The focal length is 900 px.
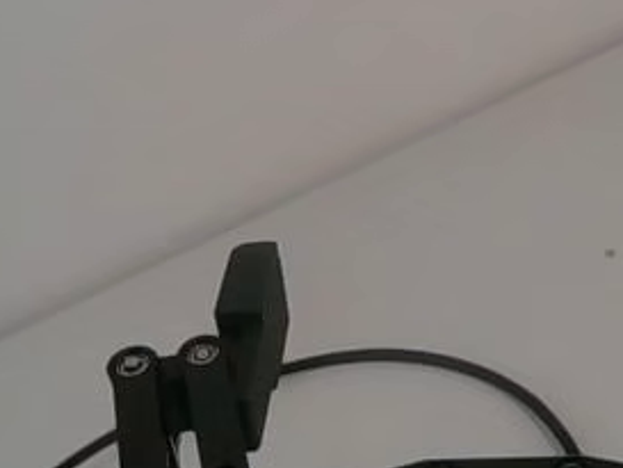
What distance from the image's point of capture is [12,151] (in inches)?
18.52

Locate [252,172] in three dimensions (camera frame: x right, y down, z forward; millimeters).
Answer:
(-32, -36, 529)

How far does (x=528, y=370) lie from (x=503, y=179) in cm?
15.5

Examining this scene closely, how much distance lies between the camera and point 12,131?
0.467m

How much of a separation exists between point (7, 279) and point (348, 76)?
21.4cm

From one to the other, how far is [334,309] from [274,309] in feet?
0.937

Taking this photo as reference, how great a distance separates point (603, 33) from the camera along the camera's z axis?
0.593 metres

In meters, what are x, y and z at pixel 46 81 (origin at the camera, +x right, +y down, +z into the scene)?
(-0.128, -0.075, 0.465)

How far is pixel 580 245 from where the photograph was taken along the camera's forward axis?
419mm

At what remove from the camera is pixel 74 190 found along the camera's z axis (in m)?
0.490

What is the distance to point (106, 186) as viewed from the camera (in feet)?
1.627

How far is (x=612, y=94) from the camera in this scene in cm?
53.0

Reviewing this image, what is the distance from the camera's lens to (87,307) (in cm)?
52.1

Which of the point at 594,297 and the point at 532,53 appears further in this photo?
the point at 532,53

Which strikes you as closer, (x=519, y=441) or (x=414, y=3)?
(x=519, y=441)

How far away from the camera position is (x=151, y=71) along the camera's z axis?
0.484 metres

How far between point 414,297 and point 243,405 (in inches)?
11.40

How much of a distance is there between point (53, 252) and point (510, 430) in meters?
0.268

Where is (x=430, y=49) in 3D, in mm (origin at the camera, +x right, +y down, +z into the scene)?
(73, -113, 544)

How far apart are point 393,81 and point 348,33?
0.144 feet
